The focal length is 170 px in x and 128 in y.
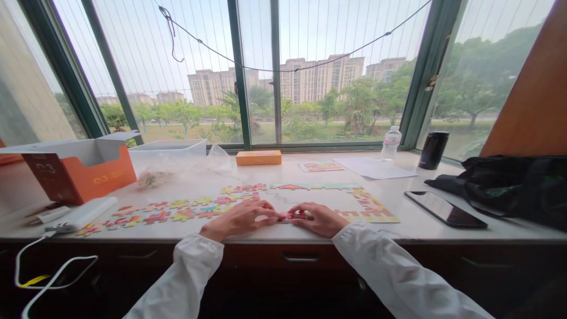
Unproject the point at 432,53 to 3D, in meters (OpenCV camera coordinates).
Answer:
(0.719, -0.689, 0.888)

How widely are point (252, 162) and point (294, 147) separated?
367mm

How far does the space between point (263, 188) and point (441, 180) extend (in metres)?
0.594

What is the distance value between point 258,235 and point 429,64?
4.176 ft

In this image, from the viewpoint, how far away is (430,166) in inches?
31.84

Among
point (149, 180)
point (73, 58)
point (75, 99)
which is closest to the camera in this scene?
point (149, 180)

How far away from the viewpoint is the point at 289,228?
16.27 inches

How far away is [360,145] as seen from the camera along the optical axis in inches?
44.85

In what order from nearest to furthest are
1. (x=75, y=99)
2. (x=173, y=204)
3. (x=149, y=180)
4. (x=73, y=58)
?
1. (x=173, y=204)
2. (x=149, y=180)
3. (x=73, y=58)
4. (x=75, y=99)

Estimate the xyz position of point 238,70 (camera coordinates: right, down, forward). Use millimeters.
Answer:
(-222, -583, 815)

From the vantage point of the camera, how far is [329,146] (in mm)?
1118

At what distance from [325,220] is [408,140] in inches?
41.33

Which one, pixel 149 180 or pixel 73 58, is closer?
pixel 149 180

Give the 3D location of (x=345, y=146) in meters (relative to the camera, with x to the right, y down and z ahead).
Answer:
(0.376, -0.110, 1.111)

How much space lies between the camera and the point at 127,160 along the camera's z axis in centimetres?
61.3

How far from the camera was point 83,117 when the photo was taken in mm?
898

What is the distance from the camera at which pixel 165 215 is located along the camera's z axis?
0.453 metres

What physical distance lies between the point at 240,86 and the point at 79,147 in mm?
763

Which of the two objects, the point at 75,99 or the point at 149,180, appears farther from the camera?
the point at 75,99

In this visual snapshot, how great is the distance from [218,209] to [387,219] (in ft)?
1.436

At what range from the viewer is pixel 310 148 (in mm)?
1129

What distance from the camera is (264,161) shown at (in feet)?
2.846
